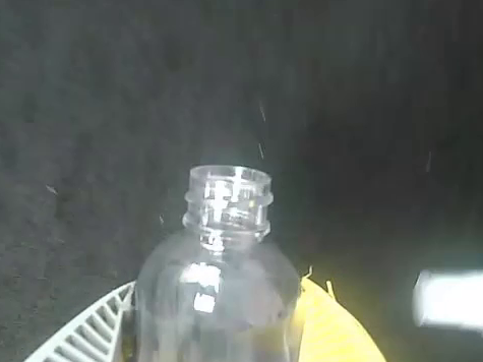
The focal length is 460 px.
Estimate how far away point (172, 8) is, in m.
0.166
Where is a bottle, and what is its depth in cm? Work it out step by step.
Location: (218, 292)
Edge pixels: (137, 321), (294, 327)
Apparent size = sqrt((294 - 137)^2 + (327 - 321)^2) = 157 px
Real size ≈ 3.7 cm
Distance from the camera = focal length * real size / apparent size = 460 * 3.7 / 157 = 10.8 cm
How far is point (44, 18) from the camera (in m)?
0.171
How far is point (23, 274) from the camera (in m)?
0.202
